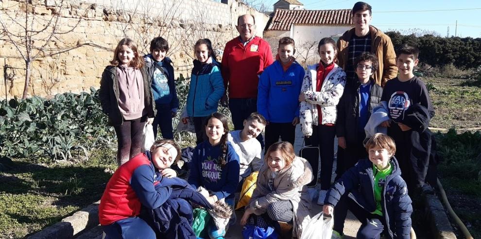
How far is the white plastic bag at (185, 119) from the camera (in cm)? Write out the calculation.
Endpoints: (185, 105), (185, 131)
Actual size ≈ 29.9 cm
Apparent size = 131 - 105 = 26 px
Focal length ≈ 430 px
Distance = focal length · actual size / apparent size = 430 · 29.9 / 26 = 494.5 cm
